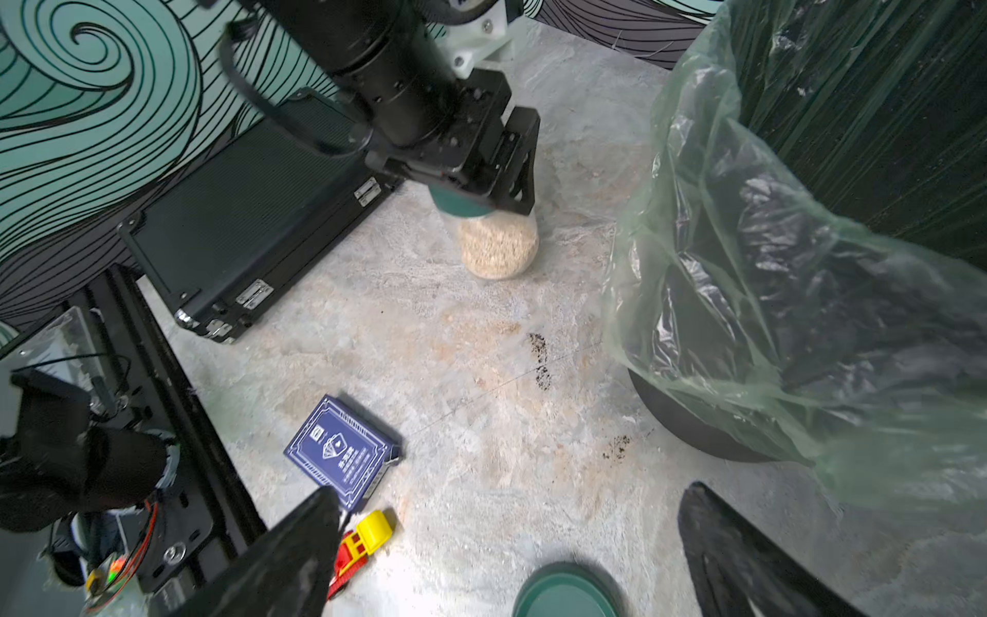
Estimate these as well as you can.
distance, fingertips to the blue card box located at (342, 454) ... 27 cm
the liner located at (748, 240) lateral offset from jaws ... right 8 cm
the liner located at (748, 240) depth ... 11 cm
